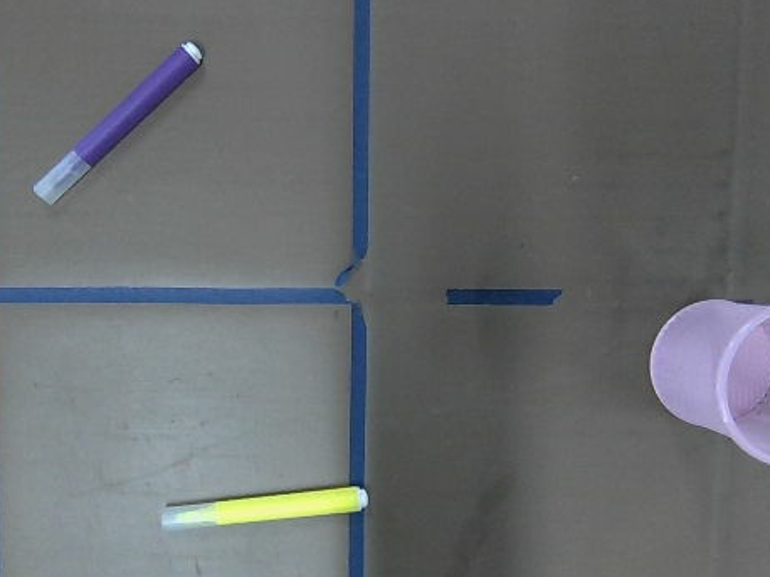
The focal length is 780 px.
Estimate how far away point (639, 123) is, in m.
0.49
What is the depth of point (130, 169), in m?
0.49
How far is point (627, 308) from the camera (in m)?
0.50
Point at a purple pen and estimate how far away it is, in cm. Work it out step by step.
Position in the image: (116, 125)
Edges: (39, 199), (200, 46)
Apparent size = √((200 − 39)² + (199 − 46)²) = 222 px
True size ≈ 13.8 cm
Distance = focal length × true size / apparent size = 780 × 13.8 / 222 = 48.5 cm
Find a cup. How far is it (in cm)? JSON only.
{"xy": [760, 381], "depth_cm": 50.1}
